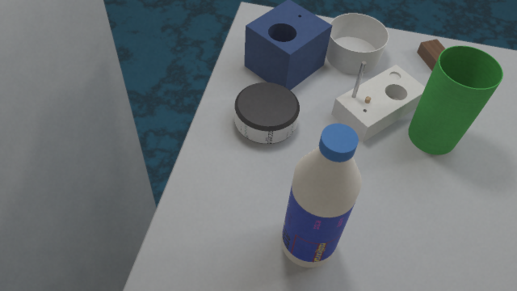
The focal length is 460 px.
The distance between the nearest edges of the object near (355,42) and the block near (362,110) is 2.7cm.
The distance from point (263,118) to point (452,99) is 22.2cm.
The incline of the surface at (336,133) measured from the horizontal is 0°.
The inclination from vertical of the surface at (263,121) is 89°.
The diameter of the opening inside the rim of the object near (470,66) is 7.0cm.
